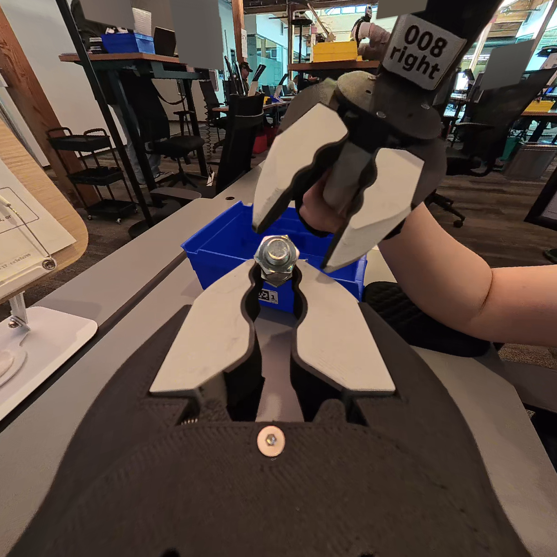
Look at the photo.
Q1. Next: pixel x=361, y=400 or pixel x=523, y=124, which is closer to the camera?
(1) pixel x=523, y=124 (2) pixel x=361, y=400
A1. 2

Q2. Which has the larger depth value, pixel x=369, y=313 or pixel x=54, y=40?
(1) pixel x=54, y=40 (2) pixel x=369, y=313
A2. 1

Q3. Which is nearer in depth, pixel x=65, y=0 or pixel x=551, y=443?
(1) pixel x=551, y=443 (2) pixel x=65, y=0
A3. 1

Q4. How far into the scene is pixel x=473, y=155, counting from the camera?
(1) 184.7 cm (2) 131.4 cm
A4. 1

